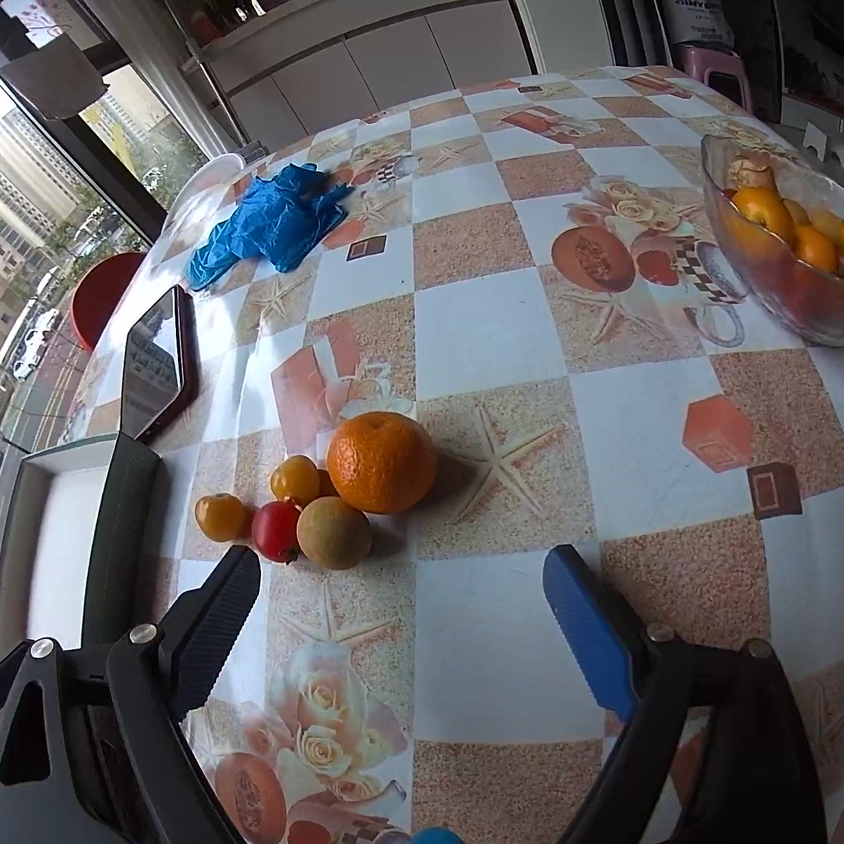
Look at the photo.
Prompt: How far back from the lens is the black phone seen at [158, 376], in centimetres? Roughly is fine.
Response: Approximately 25 centimetres

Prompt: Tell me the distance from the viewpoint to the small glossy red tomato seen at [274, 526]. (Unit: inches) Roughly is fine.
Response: Approximately 6 inches

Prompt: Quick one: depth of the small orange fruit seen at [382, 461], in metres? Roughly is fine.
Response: Approximately 0.12 metres

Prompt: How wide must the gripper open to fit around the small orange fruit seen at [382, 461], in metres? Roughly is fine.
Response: Approximately 0.04 metres

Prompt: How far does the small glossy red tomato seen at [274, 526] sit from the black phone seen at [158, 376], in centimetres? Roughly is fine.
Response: Approximately 18 centimetres

